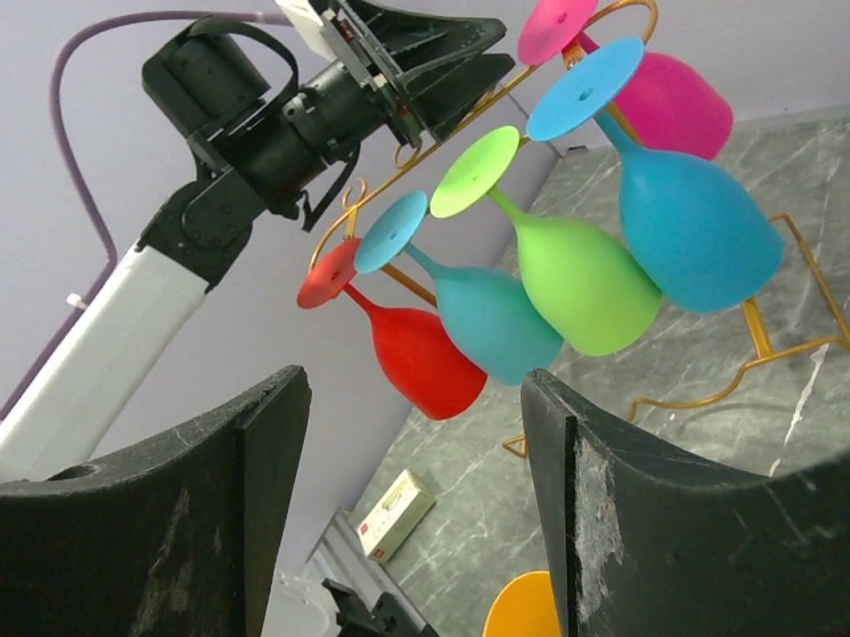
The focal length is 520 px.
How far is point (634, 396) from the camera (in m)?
0.558
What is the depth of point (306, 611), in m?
0.470
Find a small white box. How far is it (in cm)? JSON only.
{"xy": [396, 514], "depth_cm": 67.5}
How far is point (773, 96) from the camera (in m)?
0.619
